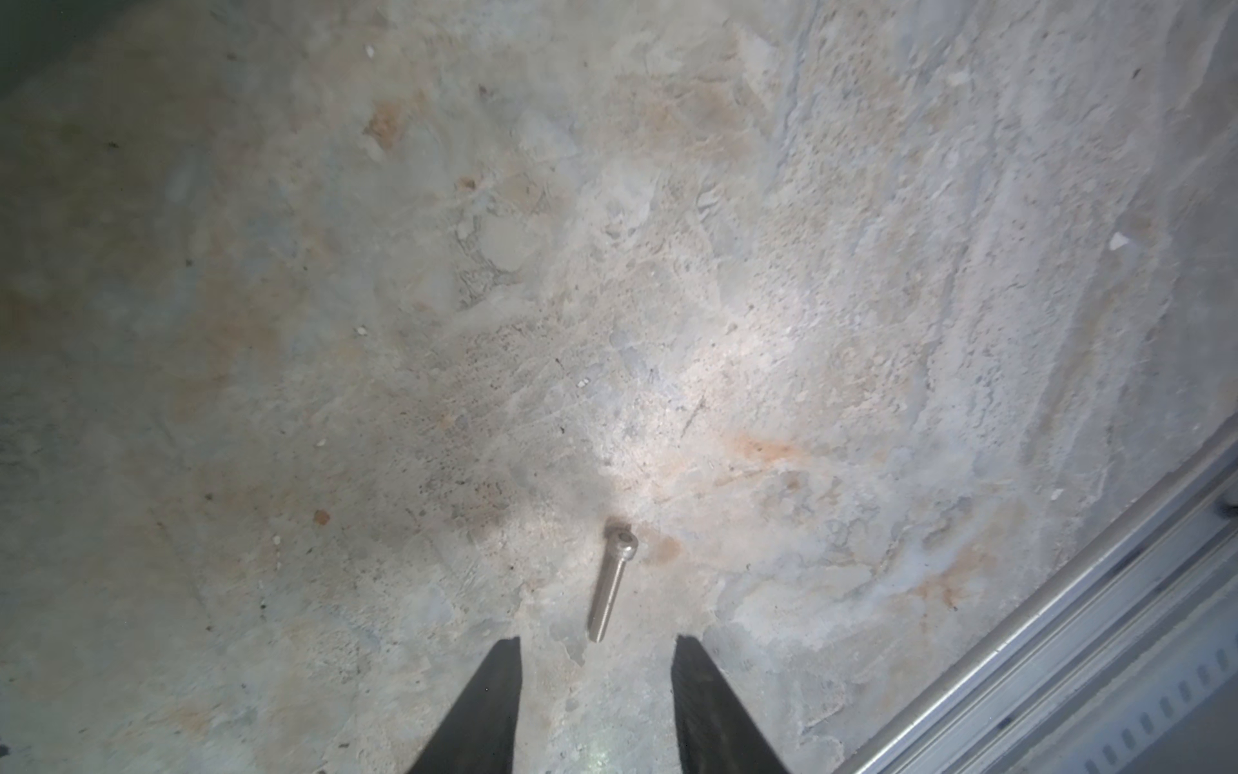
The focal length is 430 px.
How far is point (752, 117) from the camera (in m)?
0.10
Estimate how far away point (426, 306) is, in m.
0.10
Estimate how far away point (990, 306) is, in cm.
13.4
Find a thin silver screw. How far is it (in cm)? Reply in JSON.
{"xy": [621, 544], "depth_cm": 12.6}
